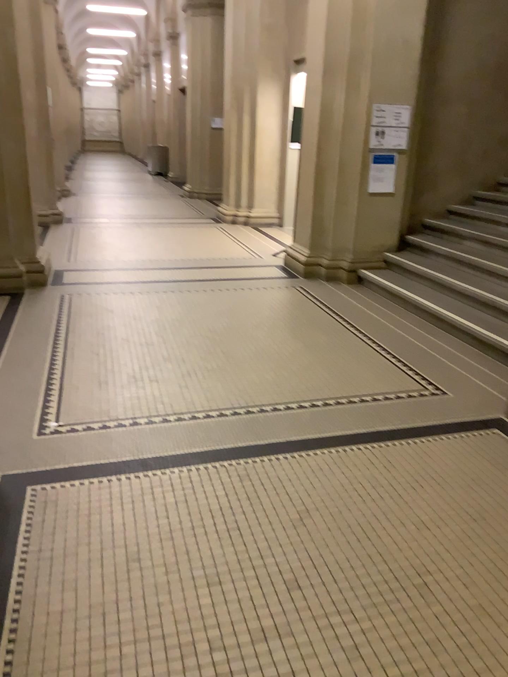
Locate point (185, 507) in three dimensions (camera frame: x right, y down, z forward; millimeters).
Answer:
(-285, 743, 2361)

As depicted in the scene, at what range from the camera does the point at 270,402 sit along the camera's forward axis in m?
3.33

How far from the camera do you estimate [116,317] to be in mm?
4648

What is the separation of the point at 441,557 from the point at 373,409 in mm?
1225

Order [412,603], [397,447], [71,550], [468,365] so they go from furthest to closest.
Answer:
[468,365]
[397,447]
[71,550]
[412,603]

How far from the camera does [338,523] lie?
2.31 m

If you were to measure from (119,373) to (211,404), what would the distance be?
0.74 meters

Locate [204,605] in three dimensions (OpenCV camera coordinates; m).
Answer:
(-0.16, 0.91, 1.87)

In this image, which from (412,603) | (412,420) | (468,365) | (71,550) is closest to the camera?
(412,603)

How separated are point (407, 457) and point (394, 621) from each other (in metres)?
1.07

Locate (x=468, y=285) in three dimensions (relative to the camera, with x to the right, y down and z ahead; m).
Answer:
(1.89, -0.40, 4.94)

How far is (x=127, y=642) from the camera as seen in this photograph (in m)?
1.72

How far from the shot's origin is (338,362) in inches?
155

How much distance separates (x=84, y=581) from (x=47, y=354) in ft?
7.28

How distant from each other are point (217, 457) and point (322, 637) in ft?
3.64

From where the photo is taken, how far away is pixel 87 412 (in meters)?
3.12

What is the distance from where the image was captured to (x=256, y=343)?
4.23m

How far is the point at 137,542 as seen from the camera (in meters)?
2.15

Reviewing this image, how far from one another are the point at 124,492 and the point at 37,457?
21.4 inches

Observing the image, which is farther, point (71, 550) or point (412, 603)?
point (71, 550)

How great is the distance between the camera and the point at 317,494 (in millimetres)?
2490
